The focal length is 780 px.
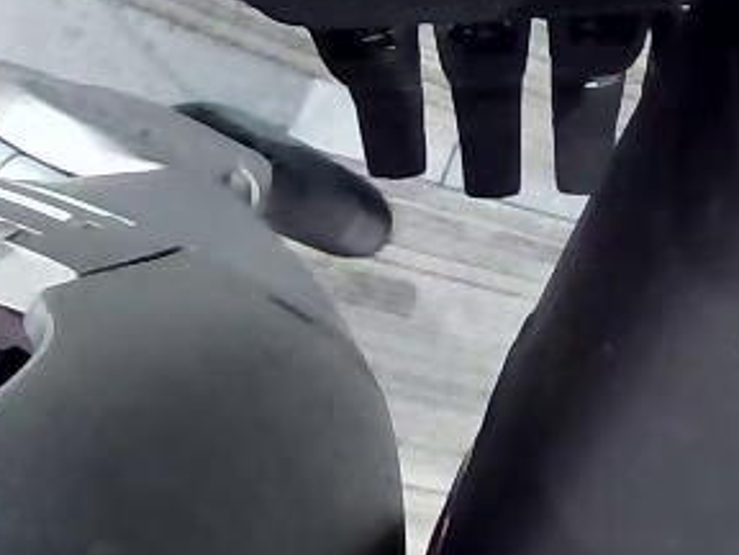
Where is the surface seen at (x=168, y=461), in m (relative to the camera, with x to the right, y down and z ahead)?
(-0.024, 0.022, 0.108)

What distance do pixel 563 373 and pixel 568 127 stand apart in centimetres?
10.8

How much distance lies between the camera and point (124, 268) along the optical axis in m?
0.168

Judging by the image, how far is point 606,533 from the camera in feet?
0.221

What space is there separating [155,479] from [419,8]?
0.217 ft

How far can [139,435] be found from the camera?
0.362 ft

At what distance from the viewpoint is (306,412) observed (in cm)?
13.2

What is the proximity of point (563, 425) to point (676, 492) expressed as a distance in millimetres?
11

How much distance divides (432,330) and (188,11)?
1.047 ft

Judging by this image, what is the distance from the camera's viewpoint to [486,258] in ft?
2.182

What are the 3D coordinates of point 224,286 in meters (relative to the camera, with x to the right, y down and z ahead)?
(-0.029, 0.001, 0.172)

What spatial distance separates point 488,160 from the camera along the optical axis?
0.183 m

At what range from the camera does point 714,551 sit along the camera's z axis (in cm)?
6.3

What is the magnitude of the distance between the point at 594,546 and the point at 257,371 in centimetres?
7.6

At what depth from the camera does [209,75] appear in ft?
2.049

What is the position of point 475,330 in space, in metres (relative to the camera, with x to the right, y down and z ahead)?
(0.093, 0.045, 0.682)

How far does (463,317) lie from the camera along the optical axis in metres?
0.679

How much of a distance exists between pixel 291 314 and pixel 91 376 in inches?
2.23
